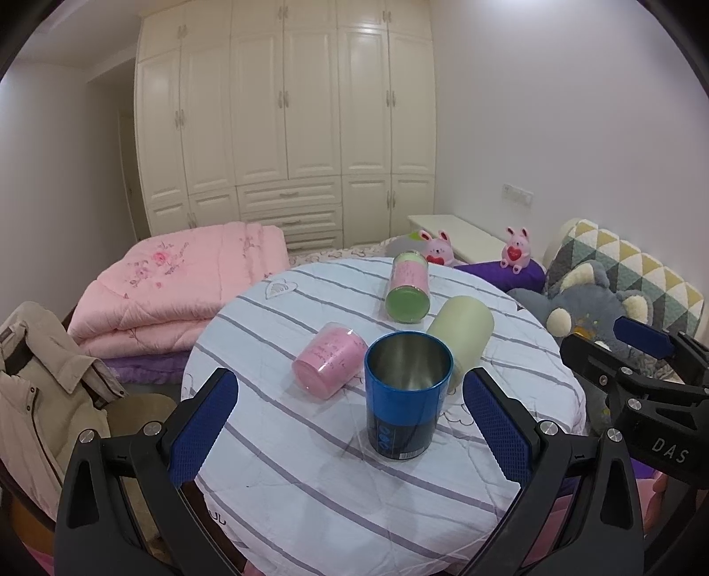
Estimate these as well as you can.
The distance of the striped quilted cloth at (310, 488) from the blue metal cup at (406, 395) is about 0.125 meters.
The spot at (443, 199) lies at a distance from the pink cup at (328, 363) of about 2.020 meters.
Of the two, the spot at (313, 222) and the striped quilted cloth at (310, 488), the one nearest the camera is the striped quilted cloth at (310, 488).
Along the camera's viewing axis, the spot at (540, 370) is 0.288 meters out.
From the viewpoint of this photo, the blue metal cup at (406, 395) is 0.168 meters away.
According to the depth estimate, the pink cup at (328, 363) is 0.268 meters from the camera.
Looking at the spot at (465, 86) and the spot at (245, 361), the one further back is the spot at (465, 86).
